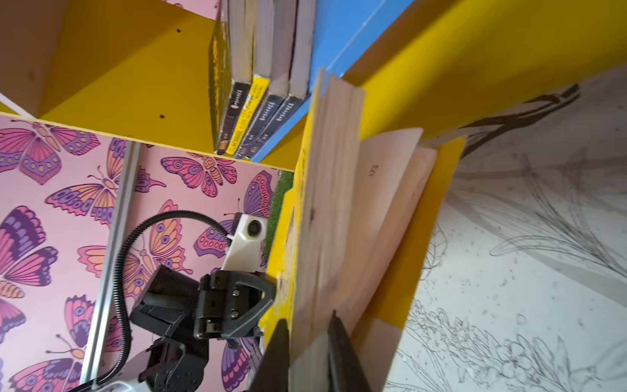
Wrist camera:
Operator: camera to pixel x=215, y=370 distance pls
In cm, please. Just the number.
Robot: 72.1
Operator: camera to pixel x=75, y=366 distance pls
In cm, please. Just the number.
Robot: 59.9
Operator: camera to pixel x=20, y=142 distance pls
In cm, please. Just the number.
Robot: 57.7
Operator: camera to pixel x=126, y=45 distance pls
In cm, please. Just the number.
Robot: 33.3
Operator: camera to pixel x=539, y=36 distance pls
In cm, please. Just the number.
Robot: 17.5
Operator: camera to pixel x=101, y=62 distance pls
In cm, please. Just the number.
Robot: 31.9
